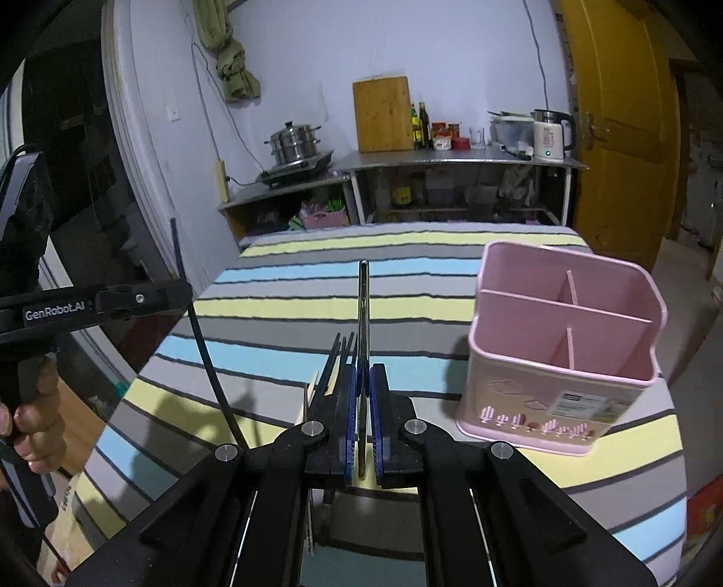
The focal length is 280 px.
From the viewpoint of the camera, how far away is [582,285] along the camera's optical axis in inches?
6.83

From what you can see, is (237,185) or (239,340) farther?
(237,185)

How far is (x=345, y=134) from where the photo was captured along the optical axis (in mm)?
1412

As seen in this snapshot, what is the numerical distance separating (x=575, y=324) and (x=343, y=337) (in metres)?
0.260

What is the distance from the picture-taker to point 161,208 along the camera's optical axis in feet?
3.323

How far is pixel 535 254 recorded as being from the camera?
0.188m

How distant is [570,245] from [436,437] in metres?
0.528

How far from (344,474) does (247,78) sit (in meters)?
1.917

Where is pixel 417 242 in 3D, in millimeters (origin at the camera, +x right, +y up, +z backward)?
(108, 112, -502)

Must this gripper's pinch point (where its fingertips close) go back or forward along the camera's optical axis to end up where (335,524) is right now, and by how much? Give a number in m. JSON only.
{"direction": "forward", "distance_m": 0.044}

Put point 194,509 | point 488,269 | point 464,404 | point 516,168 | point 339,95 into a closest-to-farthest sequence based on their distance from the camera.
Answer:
point 194,509 < point 488,269 < point 464,404 < point 516,168 < point 339,95

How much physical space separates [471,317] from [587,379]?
0.208 meters

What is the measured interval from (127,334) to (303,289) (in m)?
2.293

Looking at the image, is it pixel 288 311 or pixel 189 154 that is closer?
pixel 288 311

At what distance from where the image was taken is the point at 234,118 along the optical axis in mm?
1321

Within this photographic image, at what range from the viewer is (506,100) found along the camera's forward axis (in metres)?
1.066

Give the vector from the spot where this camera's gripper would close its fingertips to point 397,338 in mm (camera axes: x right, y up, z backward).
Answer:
(44, -6, -197)

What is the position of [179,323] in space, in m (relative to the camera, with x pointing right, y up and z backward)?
(-0.339, -0.039, -0.445)

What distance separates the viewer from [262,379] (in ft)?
1.033

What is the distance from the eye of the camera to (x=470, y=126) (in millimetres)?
1224

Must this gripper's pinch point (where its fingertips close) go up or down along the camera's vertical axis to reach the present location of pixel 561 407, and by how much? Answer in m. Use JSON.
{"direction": "down", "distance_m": 0.036}

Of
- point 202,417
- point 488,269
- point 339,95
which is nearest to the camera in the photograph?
point 488,269

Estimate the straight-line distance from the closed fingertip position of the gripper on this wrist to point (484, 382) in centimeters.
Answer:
9.6

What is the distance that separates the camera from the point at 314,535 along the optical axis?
166 millimetres

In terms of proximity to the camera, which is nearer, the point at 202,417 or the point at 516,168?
the point at 202,417

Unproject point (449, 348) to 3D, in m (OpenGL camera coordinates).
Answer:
(0.101, -0.052, -0.298)

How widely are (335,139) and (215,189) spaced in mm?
746
